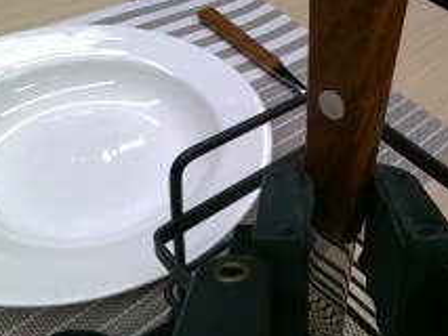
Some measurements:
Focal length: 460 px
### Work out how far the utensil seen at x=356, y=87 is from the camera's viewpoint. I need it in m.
0.077m

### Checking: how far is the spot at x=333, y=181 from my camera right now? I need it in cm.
9.3cm

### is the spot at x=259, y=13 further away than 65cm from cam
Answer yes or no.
no

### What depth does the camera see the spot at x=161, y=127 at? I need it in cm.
31.0cm

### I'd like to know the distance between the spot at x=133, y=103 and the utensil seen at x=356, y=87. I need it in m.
0.259m

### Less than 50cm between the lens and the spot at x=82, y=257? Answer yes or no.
yes

